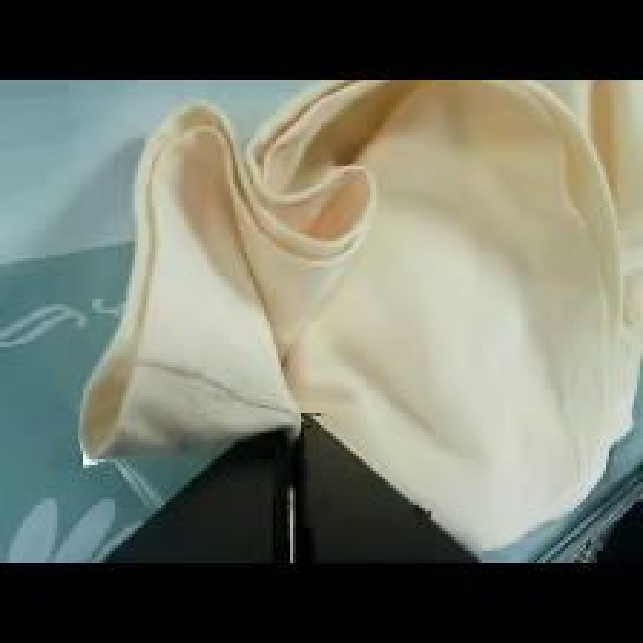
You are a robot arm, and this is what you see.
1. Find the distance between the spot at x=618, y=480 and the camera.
63.4 centimetres
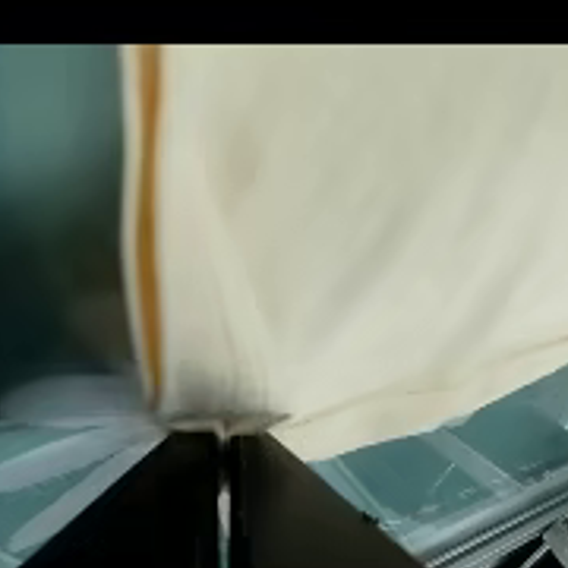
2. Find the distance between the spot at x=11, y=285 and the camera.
11.9 centimetres
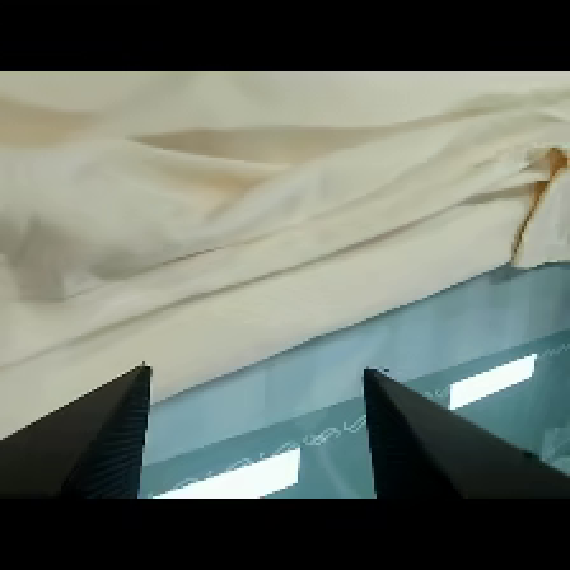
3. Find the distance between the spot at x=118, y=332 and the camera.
25.7 centimetres
